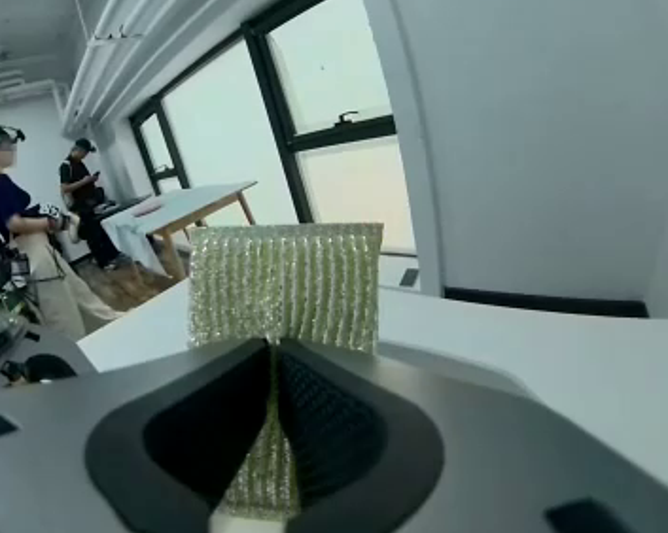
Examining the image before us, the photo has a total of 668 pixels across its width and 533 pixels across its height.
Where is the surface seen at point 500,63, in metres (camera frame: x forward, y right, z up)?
(0.794, 0.615, 0.659)

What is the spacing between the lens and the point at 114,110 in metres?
2.426

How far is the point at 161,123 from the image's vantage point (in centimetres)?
241.3

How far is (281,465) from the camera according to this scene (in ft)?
0.408

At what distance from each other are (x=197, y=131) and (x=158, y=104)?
2.253 feet

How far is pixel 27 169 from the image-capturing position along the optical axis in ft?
7.884

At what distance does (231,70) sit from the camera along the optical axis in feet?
5.548

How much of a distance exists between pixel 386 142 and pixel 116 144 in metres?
3.437

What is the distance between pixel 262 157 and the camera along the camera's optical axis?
6.548 ft

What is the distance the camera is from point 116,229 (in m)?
1.668

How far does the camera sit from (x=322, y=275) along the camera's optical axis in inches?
5.15

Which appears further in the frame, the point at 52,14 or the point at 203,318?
the point at 52,14

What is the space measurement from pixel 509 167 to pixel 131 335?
1.278 m

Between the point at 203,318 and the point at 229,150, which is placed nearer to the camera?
the point at 203,318

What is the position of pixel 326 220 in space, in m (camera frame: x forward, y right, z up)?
(2.019, -0.049, 0.325)

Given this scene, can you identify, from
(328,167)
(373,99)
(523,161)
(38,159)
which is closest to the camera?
(523,161)

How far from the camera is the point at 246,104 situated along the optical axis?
5.883ft

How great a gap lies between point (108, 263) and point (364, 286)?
4.031 metres

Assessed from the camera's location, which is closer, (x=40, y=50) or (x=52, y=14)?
(x=52, y=14)

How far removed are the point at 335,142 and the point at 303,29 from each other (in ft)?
2.306

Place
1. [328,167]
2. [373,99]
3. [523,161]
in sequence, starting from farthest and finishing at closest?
[328,167] > [373,99] > [523,161]

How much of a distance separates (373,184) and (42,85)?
14.543 ft

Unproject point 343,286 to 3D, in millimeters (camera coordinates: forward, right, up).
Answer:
(133, 4, -9)
